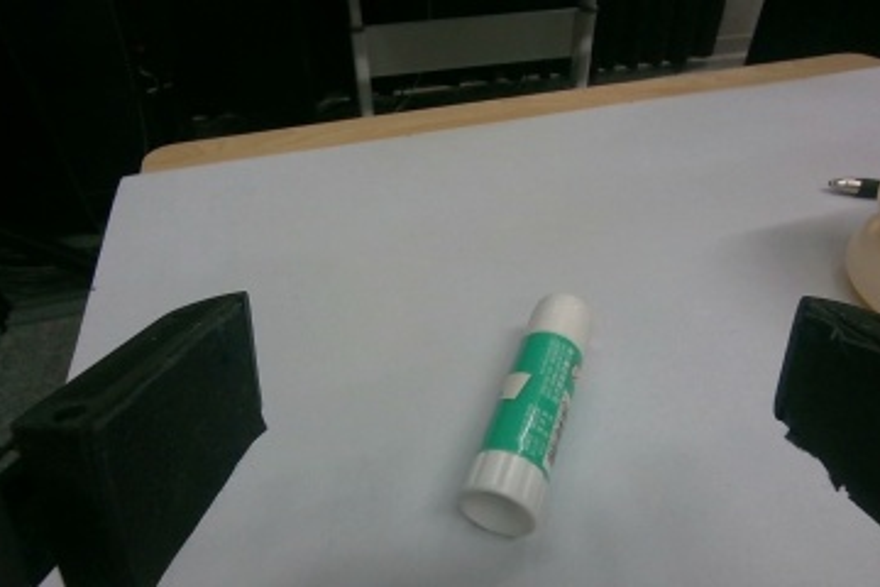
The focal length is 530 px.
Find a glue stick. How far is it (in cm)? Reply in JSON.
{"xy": [507, 480], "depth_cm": 15.9}
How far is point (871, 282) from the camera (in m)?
0.243
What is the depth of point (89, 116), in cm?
115.5
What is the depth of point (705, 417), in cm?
20.6
